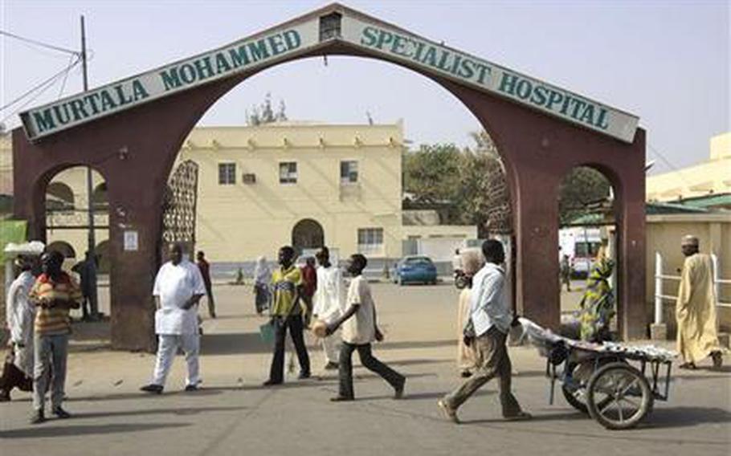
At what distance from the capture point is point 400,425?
955 centimetres

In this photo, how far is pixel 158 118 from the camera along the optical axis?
16625 mm

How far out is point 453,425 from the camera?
9.45m

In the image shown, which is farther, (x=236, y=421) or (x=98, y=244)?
(x=98, y=244)

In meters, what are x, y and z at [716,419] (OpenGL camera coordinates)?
(3.43, -1.87, -9.66)

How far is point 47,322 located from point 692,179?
3231 centimetres

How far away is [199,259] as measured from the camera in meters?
22.7

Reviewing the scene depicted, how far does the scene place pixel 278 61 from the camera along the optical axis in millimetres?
16469

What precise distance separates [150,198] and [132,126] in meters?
1.25

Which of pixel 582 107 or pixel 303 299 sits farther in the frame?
pixel 582 107

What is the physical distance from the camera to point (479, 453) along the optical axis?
813 cm

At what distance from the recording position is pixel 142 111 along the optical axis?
1656cm

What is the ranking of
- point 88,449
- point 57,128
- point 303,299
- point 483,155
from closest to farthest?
1. point 88,449
2. point 303,299
3. point 57,128
4. point 483,155

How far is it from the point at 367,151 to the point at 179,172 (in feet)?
112

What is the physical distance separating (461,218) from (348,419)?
54.8 meters

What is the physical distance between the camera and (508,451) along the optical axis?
27.0 ft

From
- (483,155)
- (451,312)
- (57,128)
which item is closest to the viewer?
(57,128)

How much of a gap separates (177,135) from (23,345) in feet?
20.0

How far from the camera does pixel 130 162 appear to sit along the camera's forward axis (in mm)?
16609

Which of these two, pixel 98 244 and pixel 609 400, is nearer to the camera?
pixel 609 400

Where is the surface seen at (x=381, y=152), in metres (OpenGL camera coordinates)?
(0.87, 4.20, -54.75)

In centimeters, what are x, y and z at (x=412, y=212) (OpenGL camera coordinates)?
(285, 95, -5997)

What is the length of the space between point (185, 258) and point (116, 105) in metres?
4.79
